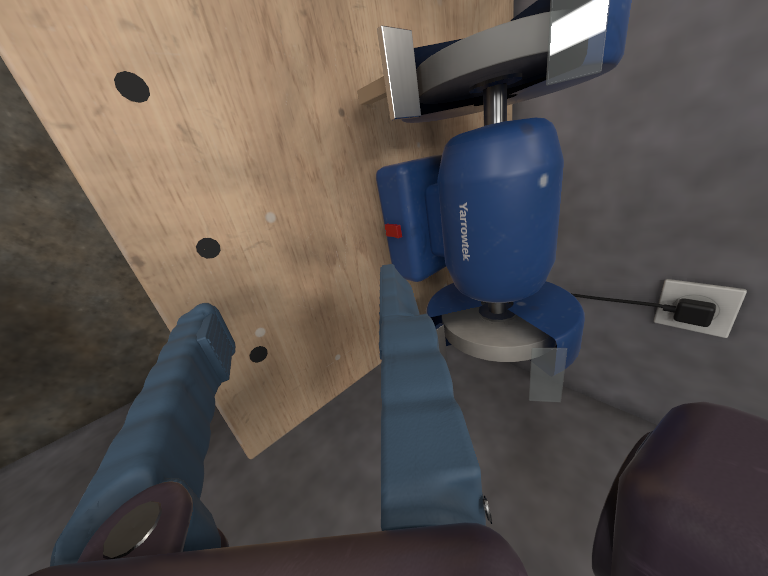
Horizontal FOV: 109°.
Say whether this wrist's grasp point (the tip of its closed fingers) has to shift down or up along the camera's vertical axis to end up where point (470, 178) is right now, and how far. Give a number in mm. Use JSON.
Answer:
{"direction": "up", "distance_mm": 103}

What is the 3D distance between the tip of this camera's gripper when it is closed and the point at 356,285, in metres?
0.170

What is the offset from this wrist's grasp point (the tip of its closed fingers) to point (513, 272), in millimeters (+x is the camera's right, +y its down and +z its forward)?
(132, -16, 84)

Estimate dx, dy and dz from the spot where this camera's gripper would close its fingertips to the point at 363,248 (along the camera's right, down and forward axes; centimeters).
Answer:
(-2.6, -5.2, 16.1)

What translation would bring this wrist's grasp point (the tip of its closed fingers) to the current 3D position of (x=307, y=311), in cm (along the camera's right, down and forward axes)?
(-9.0, 2.7, 12.7)

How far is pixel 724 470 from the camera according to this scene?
4.7 cm

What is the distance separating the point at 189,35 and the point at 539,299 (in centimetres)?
42.9

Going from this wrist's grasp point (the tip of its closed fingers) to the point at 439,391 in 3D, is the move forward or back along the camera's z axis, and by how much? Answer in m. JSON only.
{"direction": "back", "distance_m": 0.114}

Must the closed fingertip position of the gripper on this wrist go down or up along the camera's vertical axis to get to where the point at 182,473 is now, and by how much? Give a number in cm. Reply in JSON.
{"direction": "down", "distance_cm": 6.2}

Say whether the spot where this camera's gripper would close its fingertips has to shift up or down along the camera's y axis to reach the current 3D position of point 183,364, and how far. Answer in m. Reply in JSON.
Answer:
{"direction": "down", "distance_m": 0.034}

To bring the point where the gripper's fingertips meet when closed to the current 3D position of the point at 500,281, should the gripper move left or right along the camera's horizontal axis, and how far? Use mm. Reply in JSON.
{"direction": "right", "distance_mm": 122}

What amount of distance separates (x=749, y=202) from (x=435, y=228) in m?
0.424

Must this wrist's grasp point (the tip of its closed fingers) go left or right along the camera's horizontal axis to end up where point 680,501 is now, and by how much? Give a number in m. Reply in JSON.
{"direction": "right", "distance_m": 0.049}

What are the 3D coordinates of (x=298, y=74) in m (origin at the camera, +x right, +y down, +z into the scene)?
(-0.082, -0.205, 0.262)

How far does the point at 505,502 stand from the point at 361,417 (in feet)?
1.164

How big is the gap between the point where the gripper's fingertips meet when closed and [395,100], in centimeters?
15.5

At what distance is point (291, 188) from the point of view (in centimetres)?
28.0

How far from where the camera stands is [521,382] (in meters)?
0.712

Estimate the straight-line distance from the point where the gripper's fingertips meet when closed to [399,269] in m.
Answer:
0.184

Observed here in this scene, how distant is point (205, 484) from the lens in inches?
24.37
